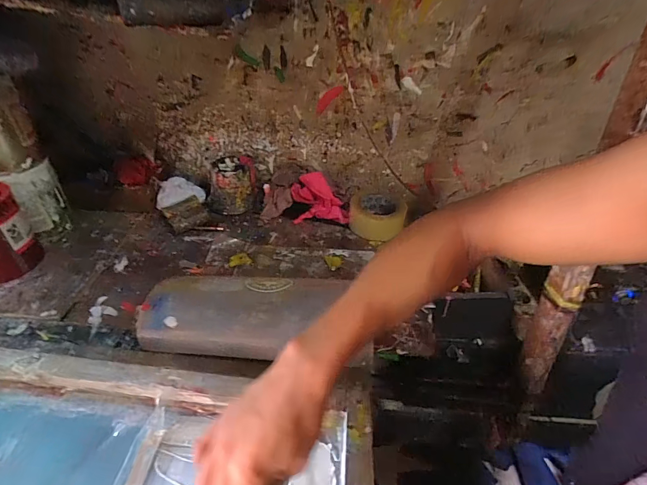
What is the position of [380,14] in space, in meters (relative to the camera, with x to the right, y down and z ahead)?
(0.088, -0.357, 0.574)

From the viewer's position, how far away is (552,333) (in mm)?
609

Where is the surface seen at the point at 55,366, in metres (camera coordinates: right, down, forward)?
(-0.327, 0.151, 0.427)

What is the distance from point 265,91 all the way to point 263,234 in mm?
264

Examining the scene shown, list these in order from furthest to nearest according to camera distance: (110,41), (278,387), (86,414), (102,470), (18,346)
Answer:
(110,41), (18,346), (86,414), (102,470), (278,387)

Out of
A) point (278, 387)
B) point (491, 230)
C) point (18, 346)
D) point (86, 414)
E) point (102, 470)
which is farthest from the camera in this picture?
point (18, 346)

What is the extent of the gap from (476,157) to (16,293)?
862 millimetres

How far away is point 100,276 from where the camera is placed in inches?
23.62

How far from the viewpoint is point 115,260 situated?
2.062ft

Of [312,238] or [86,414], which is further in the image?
[312,238]

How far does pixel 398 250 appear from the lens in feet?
1.153

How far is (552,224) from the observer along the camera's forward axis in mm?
285

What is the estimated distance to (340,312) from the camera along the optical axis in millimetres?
330

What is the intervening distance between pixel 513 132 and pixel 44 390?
33.97 inches

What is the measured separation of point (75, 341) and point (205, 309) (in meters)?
0.203

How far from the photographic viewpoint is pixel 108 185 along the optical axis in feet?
2.314

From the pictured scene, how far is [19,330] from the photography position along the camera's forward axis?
510 mm

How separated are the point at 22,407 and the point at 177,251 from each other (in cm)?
30.8

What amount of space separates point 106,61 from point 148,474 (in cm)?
64.4

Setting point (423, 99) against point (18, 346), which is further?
point (423, 99)

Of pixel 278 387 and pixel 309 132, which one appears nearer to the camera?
pixel 278 387

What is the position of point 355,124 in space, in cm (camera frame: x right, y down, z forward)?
(6.1, -22.9, 71.1)

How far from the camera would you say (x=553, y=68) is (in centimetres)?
61.0
